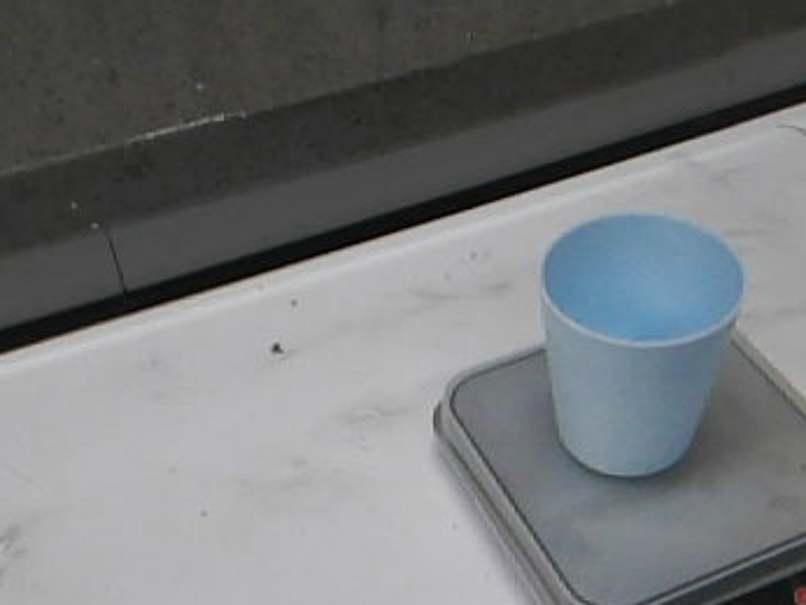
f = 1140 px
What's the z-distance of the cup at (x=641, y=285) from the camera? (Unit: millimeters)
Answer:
451 mm
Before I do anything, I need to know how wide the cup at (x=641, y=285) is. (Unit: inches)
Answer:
2.5 in
